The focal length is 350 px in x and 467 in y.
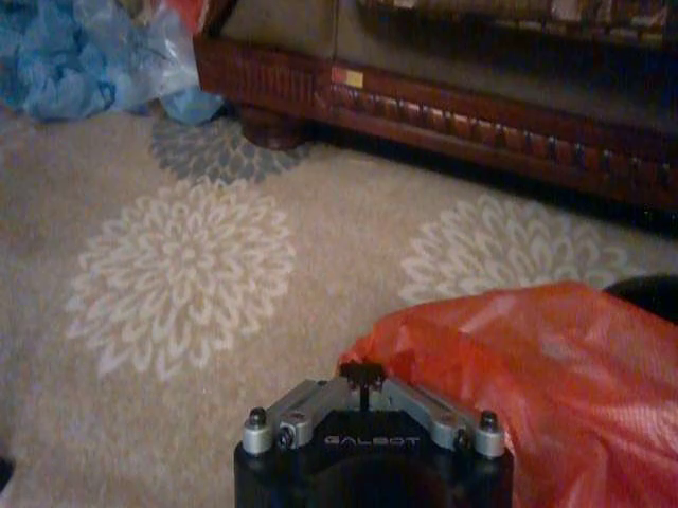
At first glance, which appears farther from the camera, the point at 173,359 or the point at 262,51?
the point at 262,51

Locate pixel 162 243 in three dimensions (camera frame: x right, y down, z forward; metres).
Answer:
(-0.284, -0.016, 0.535)

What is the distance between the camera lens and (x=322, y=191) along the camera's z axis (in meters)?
0.656

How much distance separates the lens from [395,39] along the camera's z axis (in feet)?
1.793

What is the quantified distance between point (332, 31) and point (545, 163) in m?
0.385

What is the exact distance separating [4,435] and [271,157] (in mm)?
503

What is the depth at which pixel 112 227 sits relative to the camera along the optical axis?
1.795 ft

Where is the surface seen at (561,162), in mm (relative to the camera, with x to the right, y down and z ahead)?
(352, -116, 556)

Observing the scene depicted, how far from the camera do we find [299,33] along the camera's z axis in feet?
1.895

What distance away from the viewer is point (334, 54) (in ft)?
1.909

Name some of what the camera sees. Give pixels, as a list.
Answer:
- garbage bag (551, 370)

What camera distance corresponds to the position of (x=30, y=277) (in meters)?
0.471

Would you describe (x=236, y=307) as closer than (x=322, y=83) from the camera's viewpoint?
Yes

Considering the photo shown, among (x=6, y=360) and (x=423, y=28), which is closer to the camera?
(x=6, y=360)

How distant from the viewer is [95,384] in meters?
0.390

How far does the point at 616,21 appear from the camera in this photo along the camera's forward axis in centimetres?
39.3

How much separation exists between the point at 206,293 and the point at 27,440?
0.698 feet

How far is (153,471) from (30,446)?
0.414ft
